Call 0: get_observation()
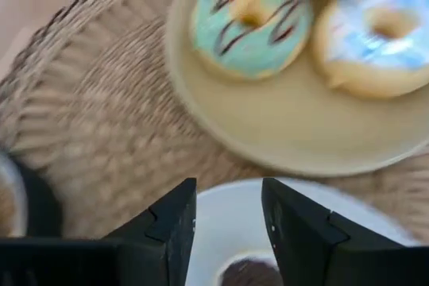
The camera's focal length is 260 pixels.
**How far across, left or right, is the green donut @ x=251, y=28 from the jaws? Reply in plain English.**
0.024 metres right.

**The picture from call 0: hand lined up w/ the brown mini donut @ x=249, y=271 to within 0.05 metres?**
No

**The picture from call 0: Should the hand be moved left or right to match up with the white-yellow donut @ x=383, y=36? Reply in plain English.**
Going by the photo, right.

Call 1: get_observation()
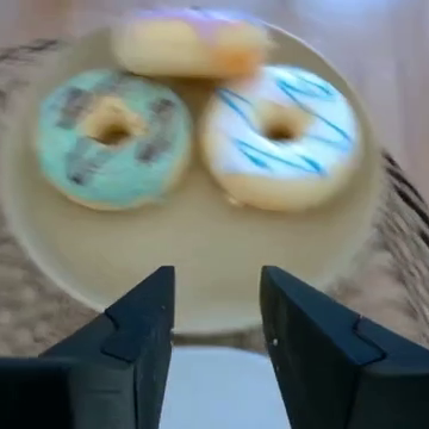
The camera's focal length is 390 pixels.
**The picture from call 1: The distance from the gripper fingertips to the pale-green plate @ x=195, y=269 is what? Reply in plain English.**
approx 0.088 metres

